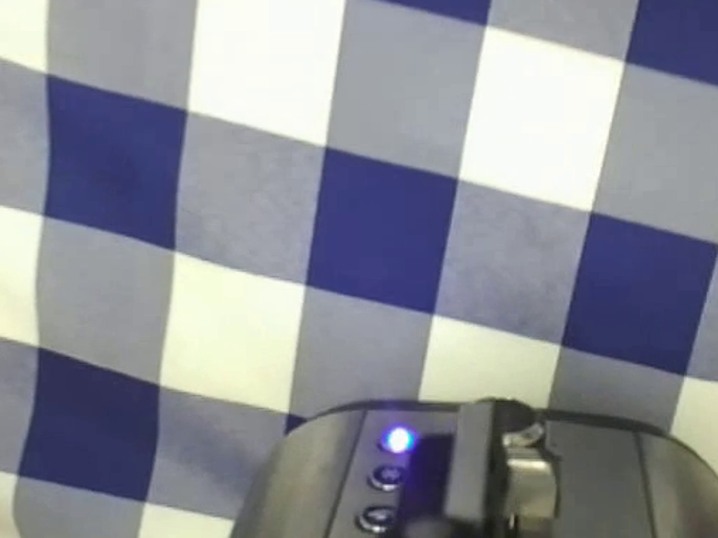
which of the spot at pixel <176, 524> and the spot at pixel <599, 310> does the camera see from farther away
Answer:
The spot at pixel <176, 524>
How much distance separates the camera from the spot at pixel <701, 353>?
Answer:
Approximately 11.9 inches
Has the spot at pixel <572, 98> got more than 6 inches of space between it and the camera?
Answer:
Yep
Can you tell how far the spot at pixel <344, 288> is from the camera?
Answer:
Approximately 12.5 inches
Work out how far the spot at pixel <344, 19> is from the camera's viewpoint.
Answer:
Approximately 11.7 inches
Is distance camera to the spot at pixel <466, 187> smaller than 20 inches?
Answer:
Yep
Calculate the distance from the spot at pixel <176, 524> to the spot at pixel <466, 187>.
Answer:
Approximately 5.9 inches
